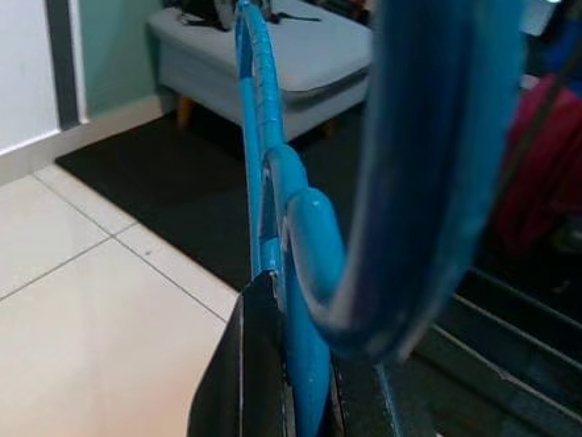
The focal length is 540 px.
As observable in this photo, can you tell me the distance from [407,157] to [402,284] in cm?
1.4

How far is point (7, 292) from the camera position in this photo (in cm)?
104.9

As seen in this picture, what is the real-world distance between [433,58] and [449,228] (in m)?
0.018

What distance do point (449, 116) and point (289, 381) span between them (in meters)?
0.038

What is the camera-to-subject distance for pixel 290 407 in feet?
0.220

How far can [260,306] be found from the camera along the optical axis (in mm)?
81

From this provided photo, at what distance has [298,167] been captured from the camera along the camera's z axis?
9.3 cm

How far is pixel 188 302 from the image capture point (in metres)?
1.130

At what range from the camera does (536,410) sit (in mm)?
1109

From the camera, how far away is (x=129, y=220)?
1279 mm

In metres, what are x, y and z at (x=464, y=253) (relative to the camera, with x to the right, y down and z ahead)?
(0.019, 0.004, 0.062)

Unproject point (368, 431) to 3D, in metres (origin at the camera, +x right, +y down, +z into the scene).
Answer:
(0.009, 0.025, 0.065)

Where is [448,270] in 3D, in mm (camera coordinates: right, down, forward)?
(17, 6, 61)

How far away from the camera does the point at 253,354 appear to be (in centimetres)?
7.2

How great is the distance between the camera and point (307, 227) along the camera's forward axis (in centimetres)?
6.7
